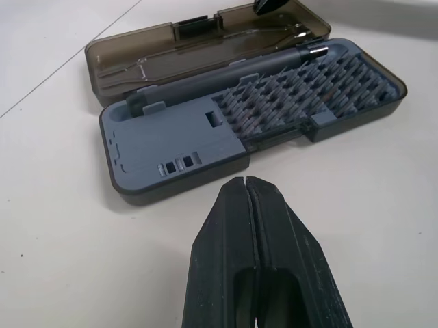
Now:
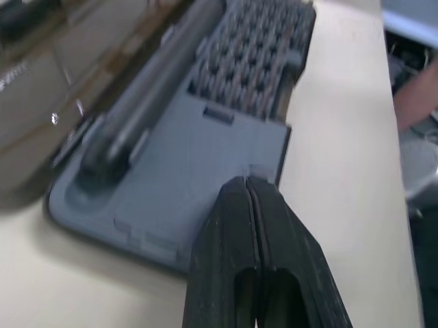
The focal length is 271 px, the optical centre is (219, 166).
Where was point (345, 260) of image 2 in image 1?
out of view
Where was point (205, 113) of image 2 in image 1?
moved
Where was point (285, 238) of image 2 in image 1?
on the gripper
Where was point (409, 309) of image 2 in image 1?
out of view
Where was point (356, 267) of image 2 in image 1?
out of view
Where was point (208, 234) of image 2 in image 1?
on the gripper
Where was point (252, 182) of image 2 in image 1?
on the gripper
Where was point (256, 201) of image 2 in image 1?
on the gripper
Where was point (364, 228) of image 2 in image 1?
out of view
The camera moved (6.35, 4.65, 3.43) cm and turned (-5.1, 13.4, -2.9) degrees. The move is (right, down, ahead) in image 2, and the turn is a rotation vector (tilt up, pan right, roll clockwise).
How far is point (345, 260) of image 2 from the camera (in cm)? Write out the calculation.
Same point in image 1: out of view, so can't triangulate
Estimated depth: about 11.0 cm
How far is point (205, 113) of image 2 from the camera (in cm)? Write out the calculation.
Same point in image 1: it moved, so can't triangulate
Estimated depth: about 12.5 cm
